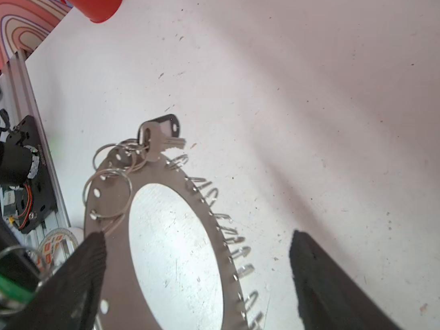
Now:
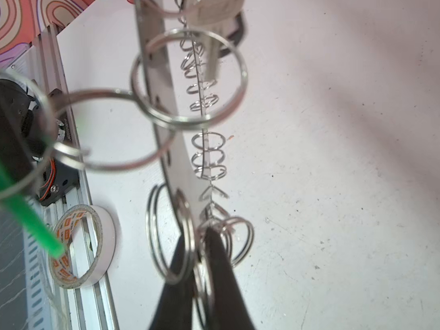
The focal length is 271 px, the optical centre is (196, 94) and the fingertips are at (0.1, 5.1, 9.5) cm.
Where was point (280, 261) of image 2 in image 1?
[244, 258]
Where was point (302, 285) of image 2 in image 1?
[264, 277]
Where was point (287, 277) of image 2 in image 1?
[250, 271]
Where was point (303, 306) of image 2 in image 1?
[266, 297]
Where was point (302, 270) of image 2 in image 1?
[263, 263]
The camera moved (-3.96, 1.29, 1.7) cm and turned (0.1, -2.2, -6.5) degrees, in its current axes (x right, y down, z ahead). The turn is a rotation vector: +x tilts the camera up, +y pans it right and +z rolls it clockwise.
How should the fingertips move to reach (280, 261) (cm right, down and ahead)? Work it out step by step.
Same point in image 1: (244, 258)
Lens distortion: small
Corrected for the turn = (244, 258) rotated by (-0.1, 2.2, 6.5) degrees = (236, 265)
Parallax in x = 236 - 280 = -44 px
Pixels from centre = 236 - 196 = 40 px
Depth = (focal length · move right - pixels from centre · move ahead) / parallax = (271 · (-3.96) - 40 · 1.7) / (-44) = (-1073.16 - 68) / (-44) = -1141.16 / (-44) = 25.9 cm
Right of the camera ≈ 8.2 cm
Down from the camera ≈ 15.0 cm
Offset = (right, down, depth) - fingertips = (8.2, 15.0, 25.9) - (0.1, 5.1, 9.5) = (8.1, 9.9, 16.4) cm
Between the fingers? no
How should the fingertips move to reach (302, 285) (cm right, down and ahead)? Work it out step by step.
Same point in image 1: (264, 277)
Lens distortion: small
Corrected for the turn = (264, 277) rotated by (-0.1, 2.2, 6.5) degrees = (254, 287)
Parallax in x = 254 - 302 = -48 px
Pixels from centre = 254 - 196 = 58 px
Depth = (focal length · move right - pixels from centre · move ahead) / parallax = (271 · (-3.96) - 58 · 1.7) / (-48) = (-1073.16 - 98.6) / (-48) = -1171.76 / (-48) = 24.4 cm
Right of the camera ≈ 9.6 cm
Down from the camera ≈ 16.1 cm
Offset = (right, down, depth) - fingertips = (9.6, 16.1, 24.4) - (0.1, 5.1, 9.5) = (9.5, 11.0, 14.9) cm
Between the fingers? no
